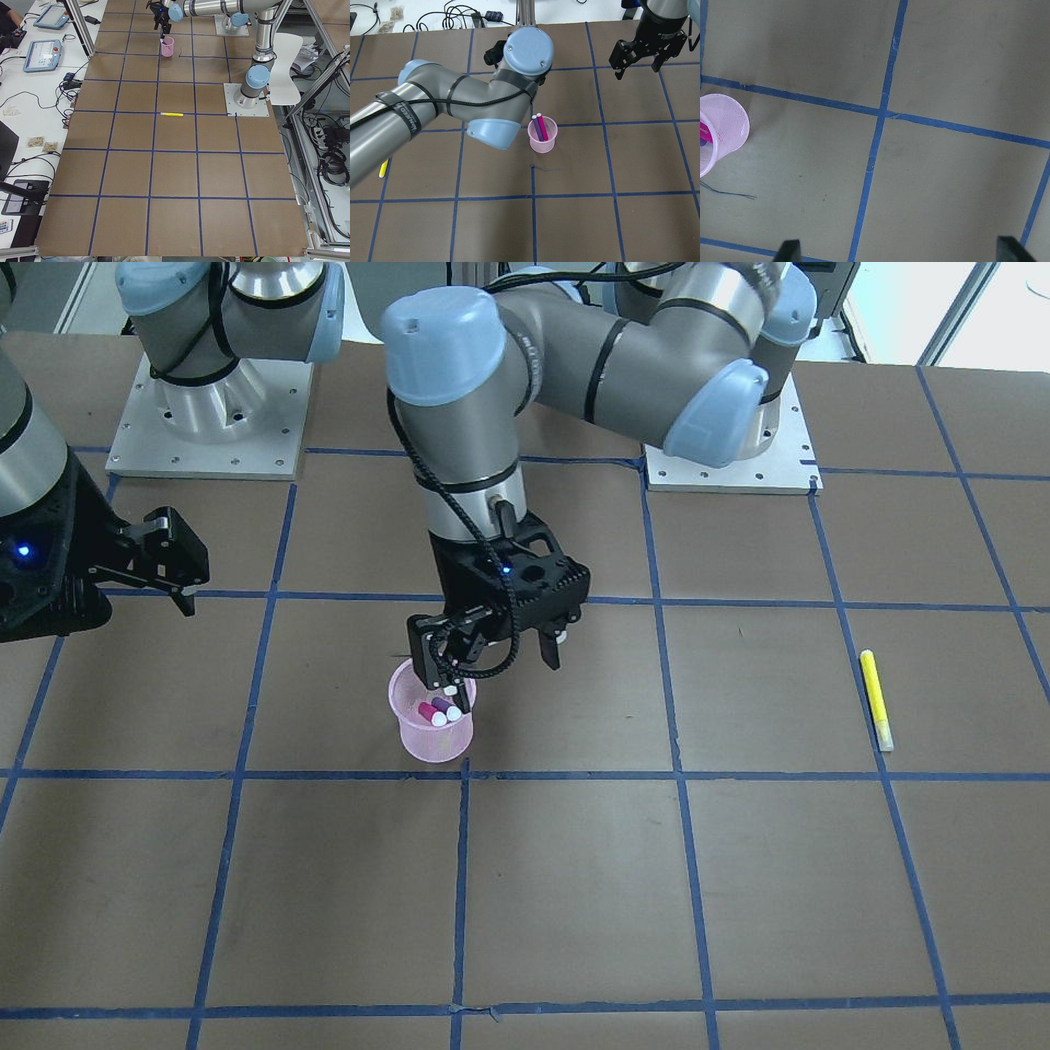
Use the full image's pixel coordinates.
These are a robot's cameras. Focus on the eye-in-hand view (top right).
The camera is separated from the point at (918, 228) by 465 millimetres.
The camera is separated from the point at (774, 172) by 449 millimetres.
The camera is separated from the point at (1009, 33) by 401 millimetres.
The camera is separated from the point at (1047, 78) by 413 millimetres.
The camera is separated from the point at (809, 111) by 428 millimetres.
The camera is separated from the point at (745, 22) by 404 millimetres.
The distance from the camera to the point at (967, 26) is 400 millimetres.
